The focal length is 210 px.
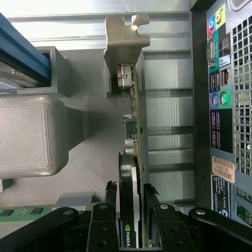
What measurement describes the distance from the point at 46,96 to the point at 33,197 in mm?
172

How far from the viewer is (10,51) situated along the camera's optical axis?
10.5 centimetres

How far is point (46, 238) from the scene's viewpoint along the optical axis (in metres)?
0.08

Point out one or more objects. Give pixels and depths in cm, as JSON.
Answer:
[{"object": "gpu", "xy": [135, 109], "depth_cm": 13.9}]

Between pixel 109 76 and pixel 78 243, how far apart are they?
0.12 metres

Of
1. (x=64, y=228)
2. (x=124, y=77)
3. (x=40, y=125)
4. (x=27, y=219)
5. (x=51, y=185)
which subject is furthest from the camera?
(x=51, y=185)

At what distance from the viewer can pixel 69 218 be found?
91 mm

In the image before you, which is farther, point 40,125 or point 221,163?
point 221,163

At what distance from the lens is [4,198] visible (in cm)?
20.4

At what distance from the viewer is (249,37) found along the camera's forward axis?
143 mm

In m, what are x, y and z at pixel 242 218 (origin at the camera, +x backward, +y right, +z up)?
(-0.208, 0.117, -0.093)

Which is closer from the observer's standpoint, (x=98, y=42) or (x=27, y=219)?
(x=27, y=219)

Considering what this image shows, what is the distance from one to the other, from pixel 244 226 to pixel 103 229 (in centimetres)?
6.0

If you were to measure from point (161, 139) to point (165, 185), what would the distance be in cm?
5.1

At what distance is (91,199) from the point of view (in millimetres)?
203

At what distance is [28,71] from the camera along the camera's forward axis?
0.13 metres

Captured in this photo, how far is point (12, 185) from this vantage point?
205 millimetres

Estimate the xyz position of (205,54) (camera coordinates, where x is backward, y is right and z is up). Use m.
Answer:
(-0.200, 0.076, 0.069)
